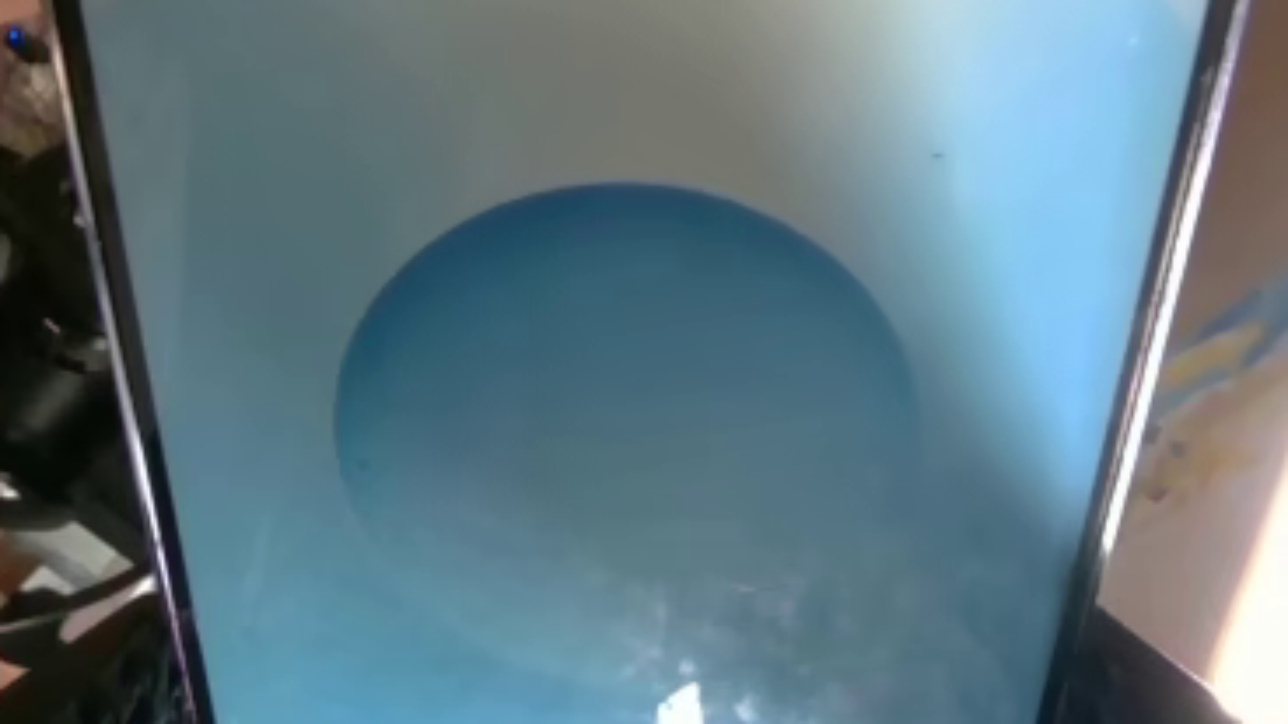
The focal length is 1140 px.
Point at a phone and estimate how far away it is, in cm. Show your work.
Location: (645, 61)
Opposite edges: (110, 302), (1167, 302)
Span in the image = 1167 - 110 = 1057 px
Physical span: about 7.1 cm
Distance = focal length * physical span / span in the image = 1140 * 7.1 / 1057 = 7.7 cm
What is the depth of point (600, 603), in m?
0.086
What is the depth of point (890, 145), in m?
0.072
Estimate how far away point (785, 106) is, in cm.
7.2
